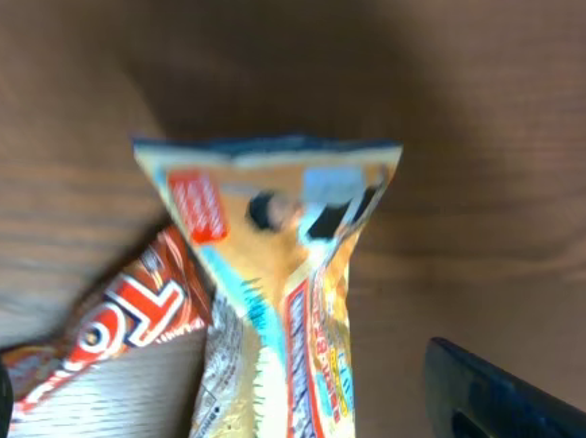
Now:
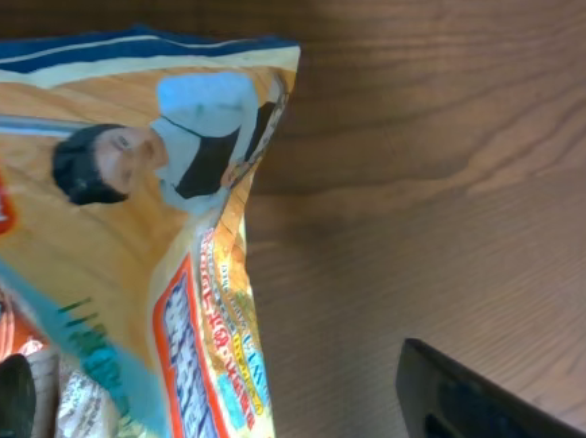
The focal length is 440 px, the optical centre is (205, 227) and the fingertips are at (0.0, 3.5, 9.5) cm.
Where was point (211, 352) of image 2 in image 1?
[313, 353]
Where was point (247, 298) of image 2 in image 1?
[344, 326]
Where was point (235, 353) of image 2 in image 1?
[331, 362]
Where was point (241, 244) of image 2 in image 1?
[344, 284]
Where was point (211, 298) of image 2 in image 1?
[318, 316]
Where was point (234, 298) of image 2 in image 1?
[334, 322]
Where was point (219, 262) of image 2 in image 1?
[326, 292]
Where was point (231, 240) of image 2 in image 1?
[337, 279]
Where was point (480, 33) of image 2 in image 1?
[579, 140]
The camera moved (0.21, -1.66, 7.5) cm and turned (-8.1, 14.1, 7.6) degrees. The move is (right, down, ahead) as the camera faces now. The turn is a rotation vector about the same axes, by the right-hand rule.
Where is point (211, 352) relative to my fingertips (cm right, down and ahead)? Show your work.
Match in image 1: (313, 353)
Lens distortion: small
With the camera's turn undone = (313, 353) rotated by (8.1, -14.1, -7.6) degrees = (212, 278)
Parallax in y = 278 - 352 = -74 px
Pixels from centre = 278 - 227 = 51 px
Depth = (focal length · move down - pixels from centre · move ahead) / parallax = (440 · (-1.66) - 51 · 7.5) / (-74) = (-730.4 - 382.5) / (-74) = -1112.9 / (-74) = 15.0 cm
Right of the camera = (x - centre x) · depth / focal length = (211 - 205) · 15.0 / 440 = 0.2 cm
Down from the camera = (y - centre y) · depth / focal length = (352 - 227) · 15.0 / 440 = 4.3 cm
From the fingertips = (right, down, depth) - fingertips = (0.2, 4.3, 15.0) - (0.0, 3.5, 9.5) = (0.2, 0.8, 5.5) cm
Would closing now pinch that exact spot? no
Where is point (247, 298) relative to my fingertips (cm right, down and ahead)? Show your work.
Match in image 1: (344, 326)
Lens distortion: small
With the camera's turn undone = (344, 326) rotated by (8.1, -14.1, -7.6) degrees = (237, 248)
Parallax in y = 248 - 298 = -50 px
Pixels from centre = 248 - 227 = 21 px
Depth = (focal length · move down - pixels from centre · move ahead) / parallax = (440 · (-1.66) - 21 · 7.5) / (-50) = (-730.4 - 157.5) / (-50) = -887.9 / (-50) = 17.8 cm
Right of the camera = (x - centre x) · depth / focal length = (247 - 205) · 17.8 / 440 = 1.7 cm
Down from the camera = (y - centre y) · depth / focal length = (298 - 227) · 17.8 / 440 = 2.9 cm
From the fingertips = (right, down, depth) - fingertips = (1.7, 2.9, 17.8) - (0.0, 3.5, 9.5) = (1.7, -0.6, 8.3) cm
Would closing now pinch that exact spot? no
